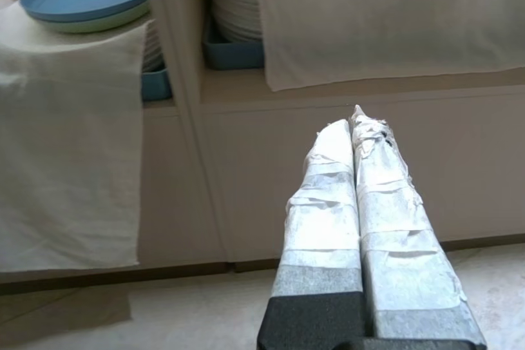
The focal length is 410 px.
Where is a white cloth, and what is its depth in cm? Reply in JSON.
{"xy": [22, 93], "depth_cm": 50.8}
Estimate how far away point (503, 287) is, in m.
0.779
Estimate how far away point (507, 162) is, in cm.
68.0
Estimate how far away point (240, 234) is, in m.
0.727
